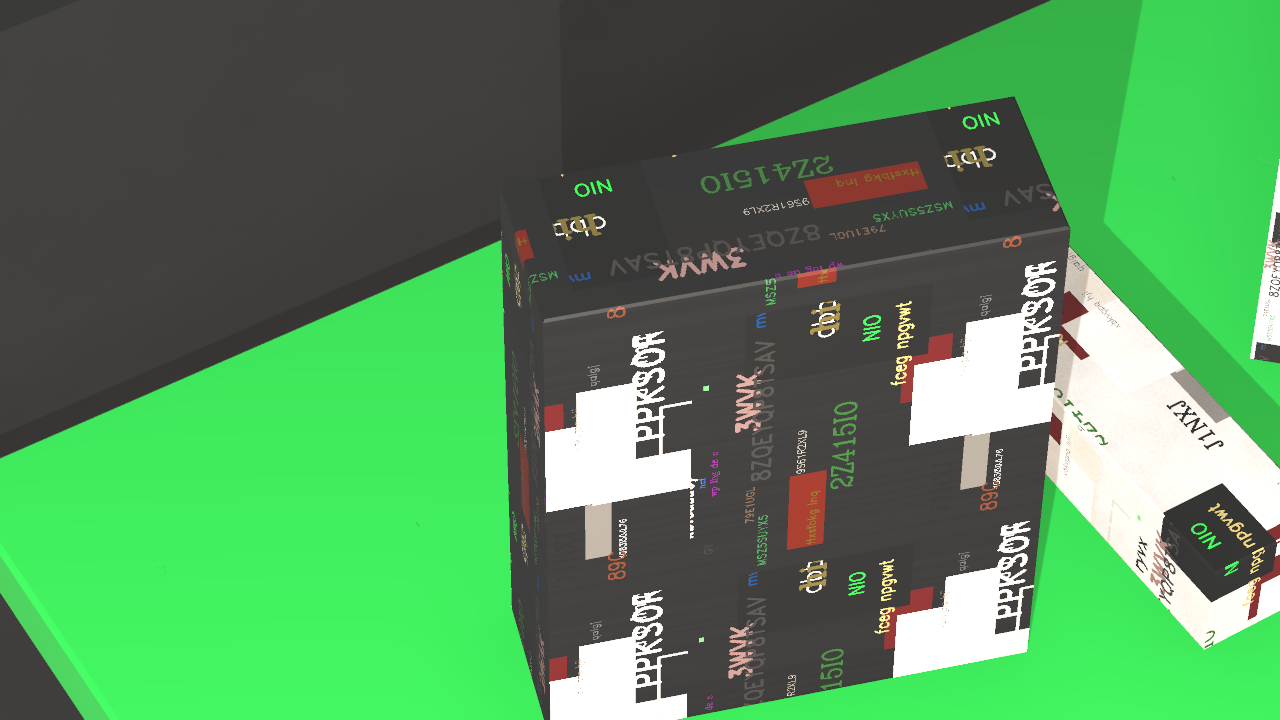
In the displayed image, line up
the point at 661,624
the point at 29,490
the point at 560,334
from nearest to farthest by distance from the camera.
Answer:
the point at 560,334
the point at 661,624
the point at 29,490

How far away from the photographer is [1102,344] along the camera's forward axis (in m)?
1.573

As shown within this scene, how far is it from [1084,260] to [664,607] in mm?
263

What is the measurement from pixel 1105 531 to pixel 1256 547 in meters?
0.067

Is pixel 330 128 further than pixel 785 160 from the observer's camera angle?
Yes

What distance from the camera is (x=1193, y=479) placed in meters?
1.533

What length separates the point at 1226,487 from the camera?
1.531 m

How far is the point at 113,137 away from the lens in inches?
61.47

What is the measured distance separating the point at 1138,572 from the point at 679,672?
0.167 meters

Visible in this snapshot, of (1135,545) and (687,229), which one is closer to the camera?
(687,229)

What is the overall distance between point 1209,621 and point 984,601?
0.253 feet

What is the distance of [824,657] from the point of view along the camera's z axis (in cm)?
151.0

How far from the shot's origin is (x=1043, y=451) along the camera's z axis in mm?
1459

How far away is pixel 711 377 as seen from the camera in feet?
4.574

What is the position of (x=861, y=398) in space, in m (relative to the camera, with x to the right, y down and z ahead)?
(0.068, 0.012, 1.418)

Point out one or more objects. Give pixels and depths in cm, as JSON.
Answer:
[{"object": "box", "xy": [779, 412], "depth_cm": 141.4}]

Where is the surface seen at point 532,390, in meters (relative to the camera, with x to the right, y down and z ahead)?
(-0.032, 0.009, 1.405)

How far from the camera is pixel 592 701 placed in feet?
4.913
